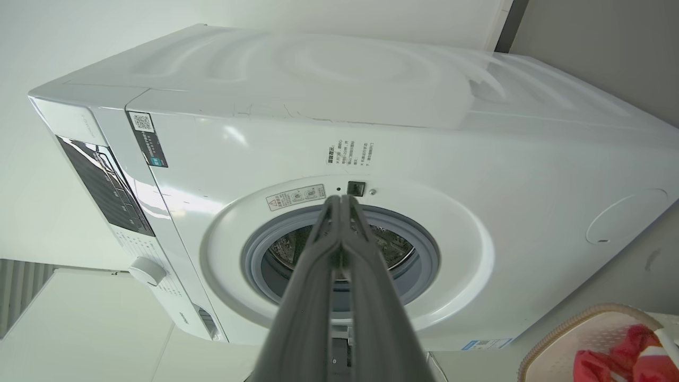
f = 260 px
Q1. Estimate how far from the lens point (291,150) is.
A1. 27.7 centimeters

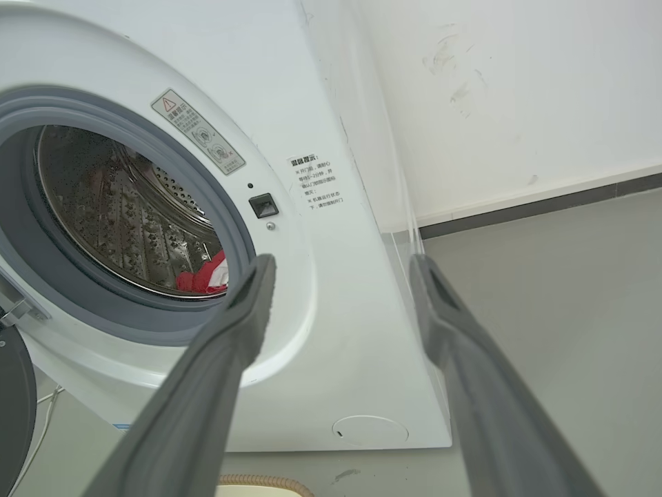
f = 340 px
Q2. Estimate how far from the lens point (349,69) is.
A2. 33.3 centimeters

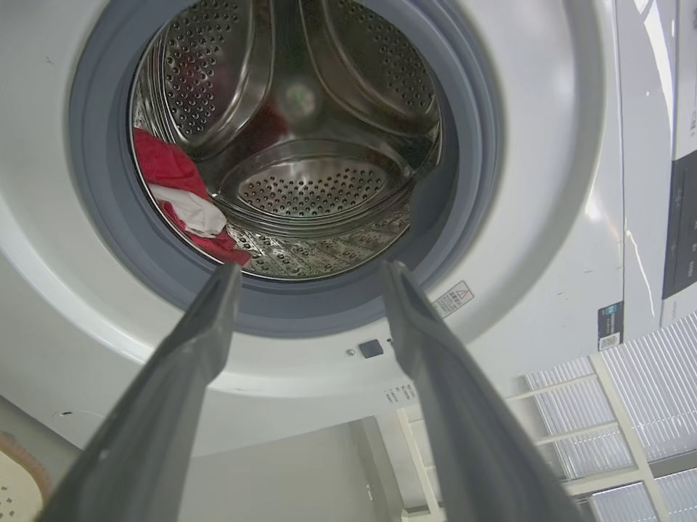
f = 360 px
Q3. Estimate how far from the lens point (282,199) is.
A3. 70.6 centimeters

